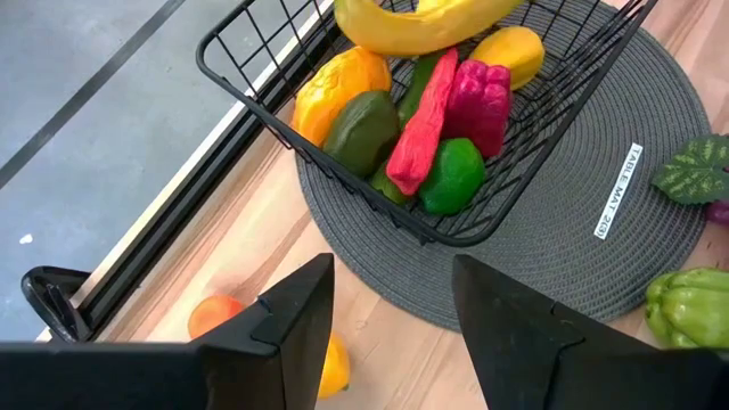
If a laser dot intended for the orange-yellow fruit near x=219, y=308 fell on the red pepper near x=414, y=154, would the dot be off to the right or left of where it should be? right
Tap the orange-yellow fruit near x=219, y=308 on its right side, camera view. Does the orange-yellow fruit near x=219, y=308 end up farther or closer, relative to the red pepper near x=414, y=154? farther
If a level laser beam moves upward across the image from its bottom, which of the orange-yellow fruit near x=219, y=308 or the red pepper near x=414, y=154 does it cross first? the orange-yellow fruit
